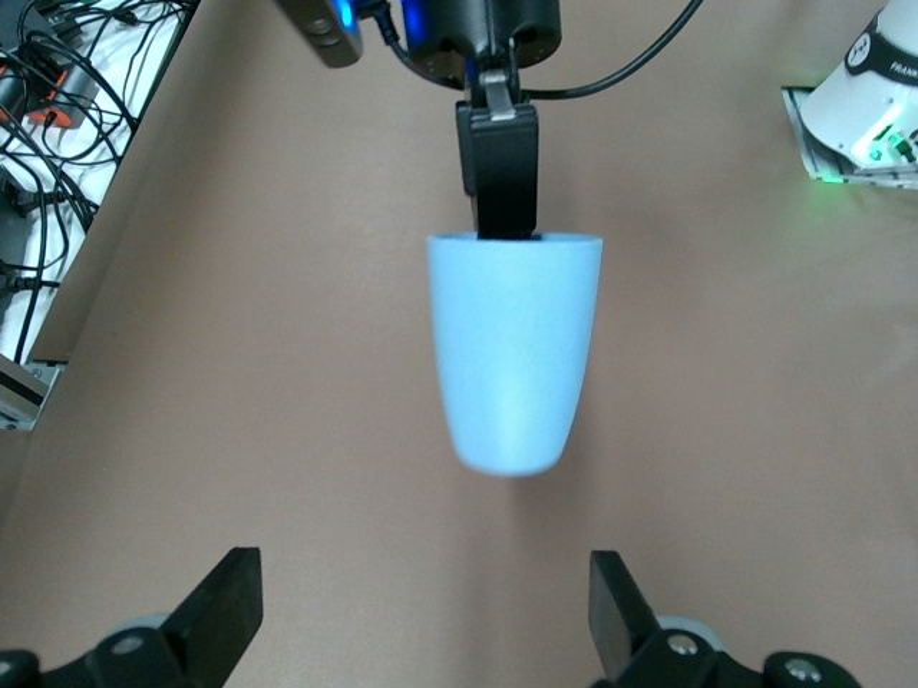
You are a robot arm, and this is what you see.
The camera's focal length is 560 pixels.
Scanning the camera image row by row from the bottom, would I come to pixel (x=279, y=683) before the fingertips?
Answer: yes
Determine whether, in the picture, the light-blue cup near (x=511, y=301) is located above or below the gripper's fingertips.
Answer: above
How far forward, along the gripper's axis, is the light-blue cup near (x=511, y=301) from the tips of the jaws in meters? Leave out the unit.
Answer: 0.120
